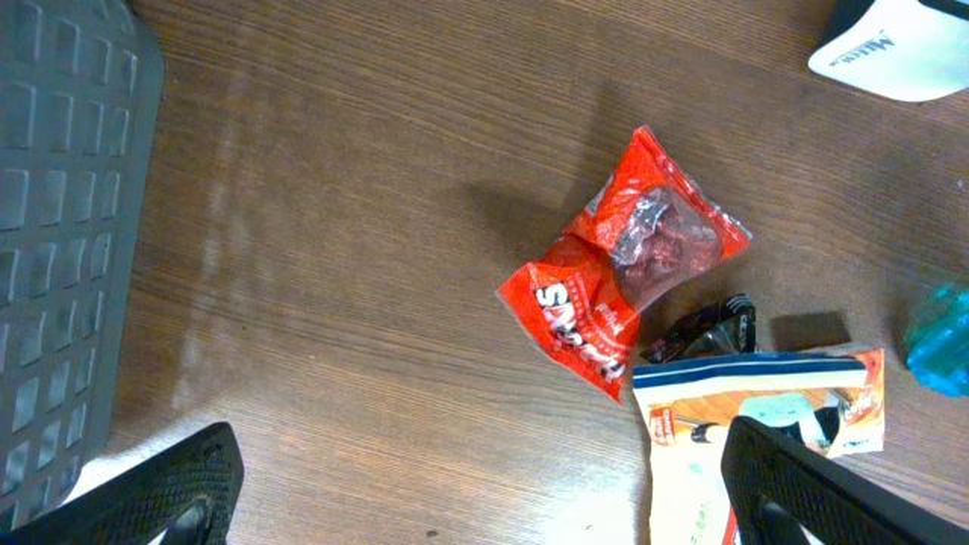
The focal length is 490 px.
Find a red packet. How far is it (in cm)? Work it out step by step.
Position in the image: (636, 259)
Edges: (549, 356), (695, 186)
Apparent span = sqrt((695 - 549)^2 + (356 - 186)^2) = 224 px
Actual span: about 14.0 cm
Distance = focal length * actual span / apparent span = 490 * 14.0 / 224 = 30.6 cm
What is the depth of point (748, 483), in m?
0.087
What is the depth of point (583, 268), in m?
0.302
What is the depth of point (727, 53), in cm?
32.5
